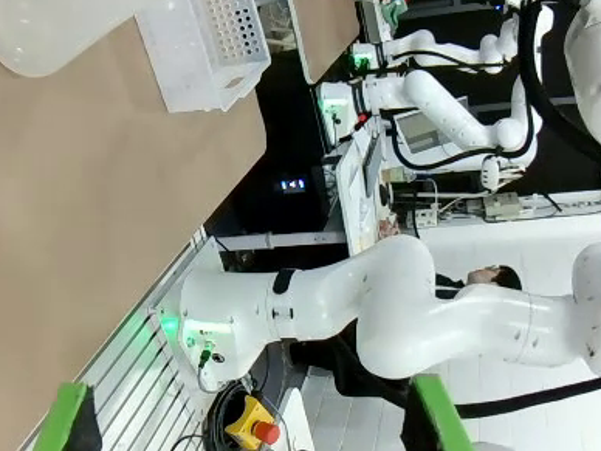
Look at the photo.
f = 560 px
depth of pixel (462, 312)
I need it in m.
0.740 m.
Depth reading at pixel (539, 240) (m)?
4.438 m.
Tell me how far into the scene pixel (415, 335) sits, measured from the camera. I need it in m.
0.726 m.
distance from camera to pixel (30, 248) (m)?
0.407 m.
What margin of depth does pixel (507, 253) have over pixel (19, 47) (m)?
4.024 m.
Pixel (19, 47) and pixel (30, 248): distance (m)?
0.162 m.
